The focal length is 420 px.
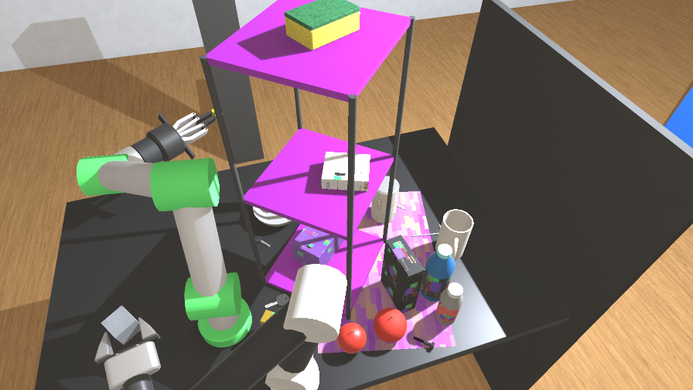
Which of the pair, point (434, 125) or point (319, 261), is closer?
point (319, 261)

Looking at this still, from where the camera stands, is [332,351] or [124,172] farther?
[332,351]

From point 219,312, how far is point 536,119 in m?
0.85

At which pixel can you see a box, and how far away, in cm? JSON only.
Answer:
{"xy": [339, 171], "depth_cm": 79.7}

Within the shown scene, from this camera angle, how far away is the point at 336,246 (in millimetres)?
1045

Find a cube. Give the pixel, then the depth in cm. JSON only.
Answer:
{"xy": [121, 325], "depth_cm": 75.1}

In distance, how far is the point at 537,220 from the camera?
111.6 centimetres

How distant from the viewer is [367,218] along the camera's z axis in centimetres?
114.3

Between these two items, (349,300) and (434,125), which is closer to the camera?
(349,300)

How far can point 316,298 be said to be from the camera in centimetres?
56.3

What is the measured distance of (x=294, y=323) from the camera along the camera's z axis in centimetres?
56.3

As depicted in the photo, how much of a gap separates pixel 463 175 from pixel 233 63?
86.5 centimetres

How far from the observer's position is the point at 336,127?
2.68m

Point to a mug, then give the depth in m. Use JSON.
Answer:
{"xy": [453, 237], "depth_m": 0.986}

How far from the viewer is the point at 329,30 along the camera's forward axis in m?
0.58

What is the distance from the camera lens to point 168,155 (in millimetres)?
971

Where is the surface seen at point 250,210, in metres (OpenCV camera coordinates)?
(-0.263, 0.042, 1.161)

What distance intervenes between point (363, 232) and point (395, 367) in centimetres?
34.8

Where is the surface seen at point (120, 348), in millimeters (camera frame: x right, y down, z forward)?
(-483, 328, 899)

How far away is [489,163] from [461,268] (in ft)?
1.31
